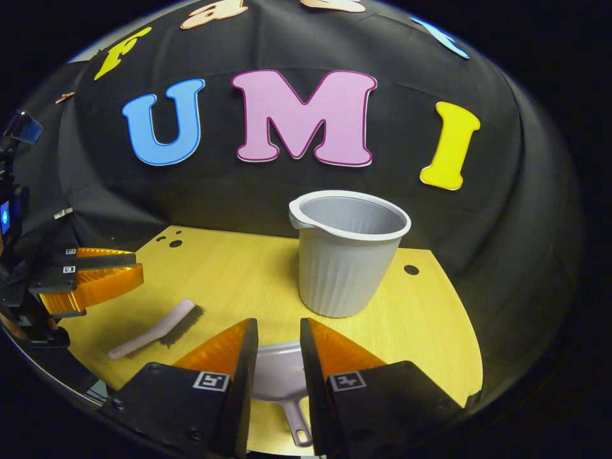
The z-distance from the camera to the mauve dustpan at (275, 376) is 279 mm.
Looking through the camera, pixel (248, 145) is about 494 mm away.
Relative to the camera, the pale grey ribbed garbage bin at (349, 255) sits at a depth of 321 mm.
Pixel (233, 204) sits 647 mm from the camera.
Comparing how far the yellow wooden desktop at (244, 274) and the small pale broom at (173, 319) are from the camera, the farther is the yellow wooden desktop.
